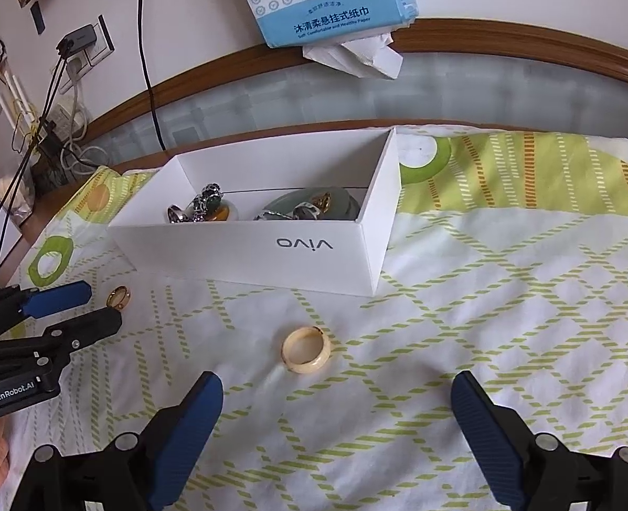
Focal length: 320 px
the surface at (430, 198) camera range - 19.7 cm
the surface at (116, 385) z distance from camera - 15.3 cm
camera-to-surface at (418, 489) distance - 8.6 cm
